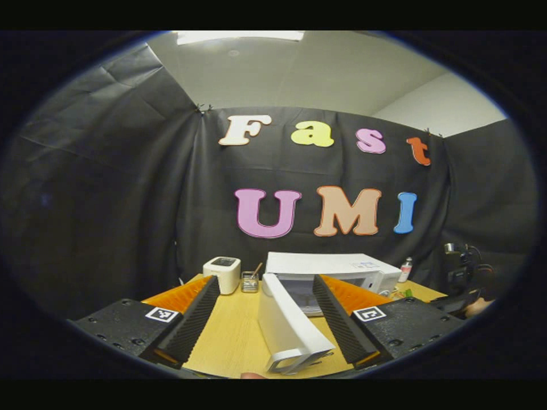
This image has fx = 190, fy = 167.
Guess how far the toaster seen at (223, 273) is from the lens. Report lengths in centimeters.
Answer: about 60.3 cm
Which of the point at (171, 208) and the point at (130, 241) is at the greater distance from the camera?
Answer: the point at (171, 208)
Say the depth of the point at (216, 185). Report lengths in centimeters.
Answer: about 84.8 cm
